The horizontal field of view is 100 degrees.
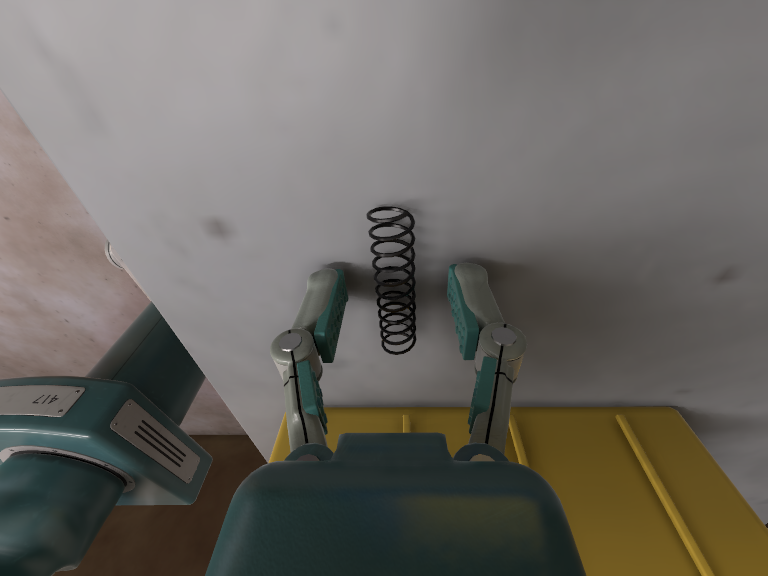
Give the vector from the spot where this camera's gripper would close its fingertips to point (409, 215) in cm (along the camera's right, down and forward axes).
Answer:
(0.4, -2.8, -1.2)

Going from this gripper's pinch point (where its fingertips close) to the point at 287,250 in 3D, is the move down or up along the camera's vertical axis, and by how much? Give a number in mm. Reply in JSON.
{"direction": "up", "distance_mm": 18}

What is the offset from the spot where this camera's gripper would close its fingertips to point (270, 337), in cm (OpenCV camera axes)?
(-6.1, 2.1, 3.8)

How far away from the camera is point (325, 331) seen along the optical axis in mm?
99

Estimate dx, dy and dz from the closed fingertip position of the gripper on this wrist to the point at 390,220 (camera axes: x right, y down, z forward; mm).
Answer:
(-3, -24, -23)

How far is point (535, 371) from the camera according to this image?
168mm

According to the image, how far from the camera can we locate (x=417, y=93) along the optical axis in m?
0.089

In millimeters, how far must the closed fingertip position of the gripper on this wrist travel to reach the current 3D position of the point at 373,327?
36

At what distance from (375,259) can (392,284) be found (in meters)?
0.012

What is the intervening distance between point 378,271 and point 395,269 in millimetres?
15

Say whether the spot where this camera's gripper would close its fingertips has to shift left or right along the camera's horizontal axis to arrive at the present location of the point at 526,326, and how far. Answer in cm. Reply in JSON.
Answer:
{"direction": "right", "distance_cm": 6.0}

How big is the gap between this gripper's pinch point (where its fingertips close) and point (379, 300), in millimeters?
11

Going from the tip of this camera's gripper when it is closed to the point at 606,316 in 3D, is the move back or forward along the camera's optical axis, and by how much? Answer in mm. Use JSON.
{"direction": "forward", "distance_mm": 21}

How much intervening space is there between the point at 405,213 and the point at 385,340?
0.195ft

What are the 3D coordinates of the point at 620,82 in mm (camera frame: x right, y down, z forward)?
(63, -55, 86)

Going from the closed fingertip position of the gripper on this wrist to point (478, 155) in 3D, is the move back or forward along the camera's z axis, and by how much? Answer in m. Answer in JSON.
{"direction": "back", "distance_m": 0.021}

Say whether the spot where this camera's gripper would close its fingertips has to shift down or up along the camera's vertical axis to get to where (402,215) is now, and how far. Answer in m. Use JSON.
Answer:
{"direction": "up", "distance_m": 0.025}

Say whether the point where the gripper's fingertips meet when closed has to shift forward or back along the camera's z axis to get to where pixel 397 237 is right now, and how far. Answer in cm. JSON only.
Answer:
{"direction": "back", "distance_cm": 1.9}

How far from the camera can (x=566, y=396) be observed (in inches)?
7.13

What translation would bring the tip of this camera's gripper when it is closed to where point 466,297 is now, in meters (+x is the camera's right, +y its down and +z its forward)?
(0.022, 0.000, -0.015)
